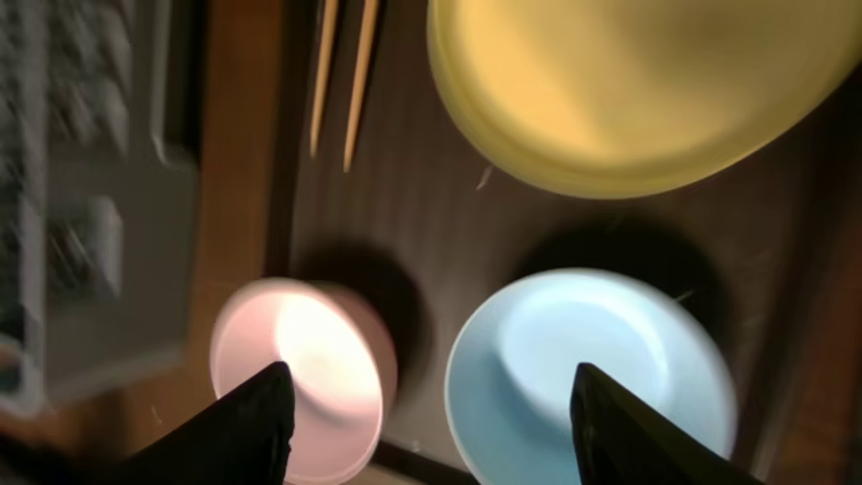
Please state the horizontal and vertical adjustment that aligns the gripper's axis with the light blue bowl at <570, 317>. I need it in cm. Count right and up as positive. [7.6, -6.4]
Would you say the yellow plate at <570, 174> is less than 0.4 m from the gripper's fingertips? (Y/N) Y
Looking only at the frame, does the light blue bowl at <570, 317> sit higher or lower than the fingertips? higher
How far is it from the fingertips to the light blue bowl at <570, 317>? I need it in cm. 16.0
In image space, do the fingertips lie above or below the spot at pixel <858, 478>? above
